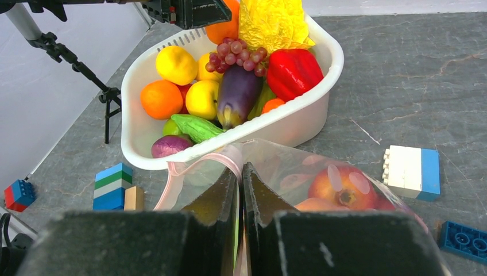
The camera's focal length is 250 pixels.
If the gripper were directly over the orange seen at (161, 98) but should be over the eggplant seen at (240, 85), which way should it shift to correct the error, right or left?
Right
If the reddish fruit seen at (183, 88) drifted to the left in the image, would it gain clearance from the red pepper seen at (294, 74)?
Yes
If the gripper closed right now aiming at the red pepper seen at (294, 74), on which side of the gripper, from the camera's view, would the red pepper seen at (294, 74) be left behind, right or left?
Right
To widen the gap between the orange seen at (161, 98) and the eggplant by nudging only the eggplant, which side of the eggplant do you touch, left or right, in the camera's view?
Left
